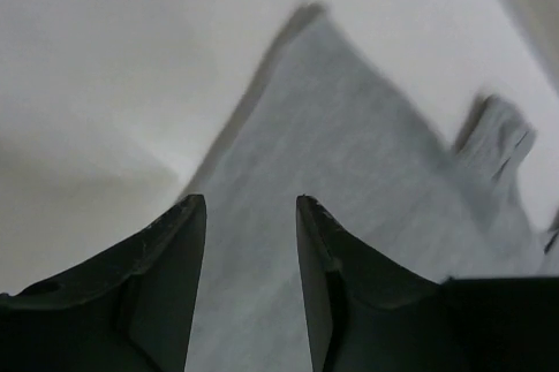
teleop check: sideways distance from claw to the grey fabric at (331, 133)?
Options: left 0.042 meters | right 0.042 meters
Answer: right 0.042 meters
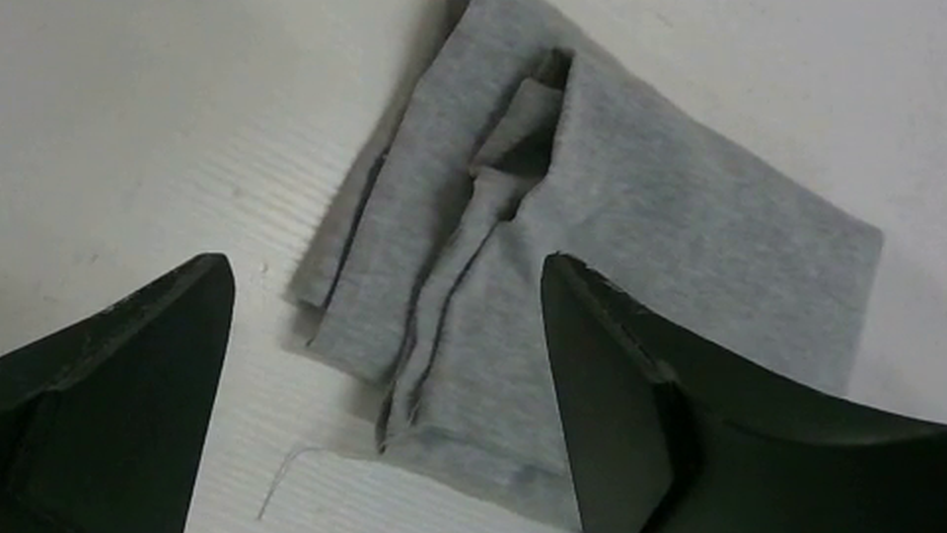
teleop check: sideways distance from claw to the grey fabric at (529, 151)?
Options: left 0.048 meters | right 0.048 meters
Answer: right 0.048 meters
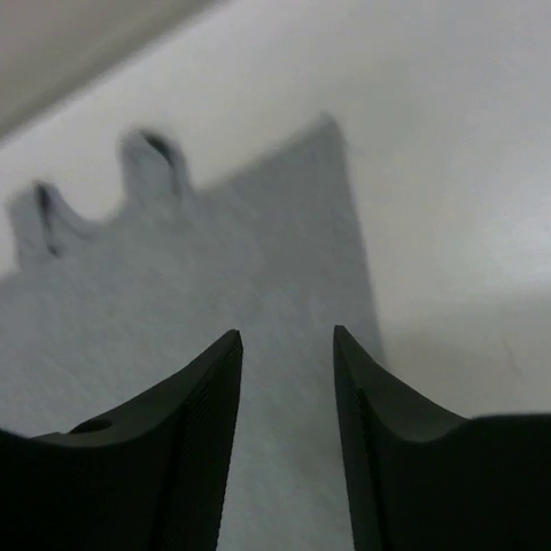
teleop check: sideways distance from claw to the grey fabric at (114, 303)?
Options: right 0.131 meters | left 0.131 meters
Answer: left 0.131 meters
